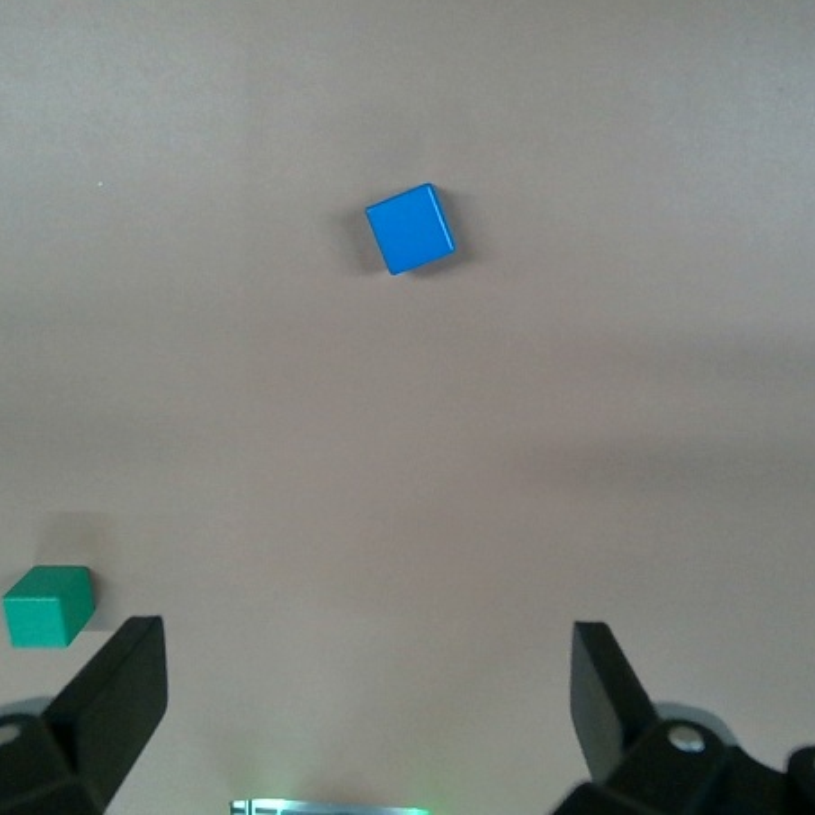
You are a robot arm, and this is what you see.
**Not the length, the width: how wide is the blue block seen at (x=411, y=229)? Answer in centimeters. Just the number.**
4.7

**What's the distance from my viewpoint to the green cube? Answer in centimeters. Just the number.**
56.7

